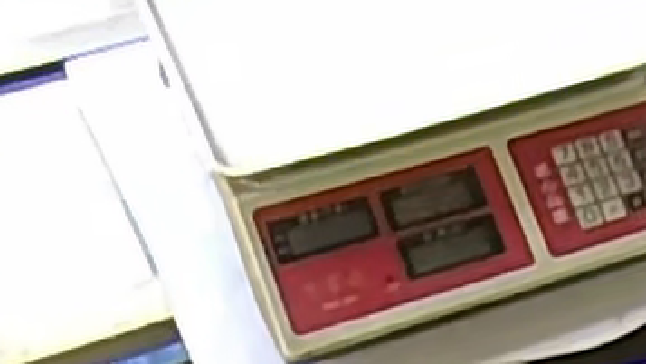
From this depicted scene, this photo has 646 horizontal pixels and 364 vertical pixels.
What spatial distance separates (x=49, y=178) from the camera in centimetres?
102.2

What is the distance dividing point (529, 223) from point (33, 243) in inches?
14.20

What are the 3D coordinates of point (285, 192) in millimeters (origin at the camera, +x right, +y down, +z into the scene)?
(-24, 7, 876)

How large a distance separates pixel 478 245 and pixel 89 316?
0.276 meters

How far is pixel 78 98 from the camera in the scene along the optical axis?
1054 millimetres

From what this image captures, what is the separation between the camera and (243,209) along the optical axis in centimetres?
87.1

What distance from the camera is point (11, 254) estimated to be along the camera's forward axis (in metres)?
0.989

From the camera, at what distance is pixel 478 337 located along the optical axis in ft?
2.857

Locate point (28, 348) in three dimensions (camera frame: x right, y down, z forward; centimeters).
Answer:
(-19.5, 11.1, 90.8)

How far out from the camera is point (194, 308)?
2.958 feet

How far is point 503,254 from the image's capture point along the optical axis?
0.875 meters

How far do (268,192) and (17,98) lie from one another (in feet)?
0.947

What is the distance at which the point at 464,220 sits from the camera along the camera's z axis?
2.896ft

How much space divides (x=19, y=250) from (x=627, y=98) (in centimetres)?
44.7

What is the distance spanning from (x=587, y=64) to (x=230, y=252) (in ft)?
0.900

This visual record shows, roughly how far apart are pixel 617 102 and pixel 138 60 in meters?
0.374

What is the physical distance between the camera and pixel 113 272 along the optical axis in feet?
3.181

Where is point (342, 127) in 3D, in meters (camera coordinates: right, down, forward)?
(0.013, -0.035, 0.877)
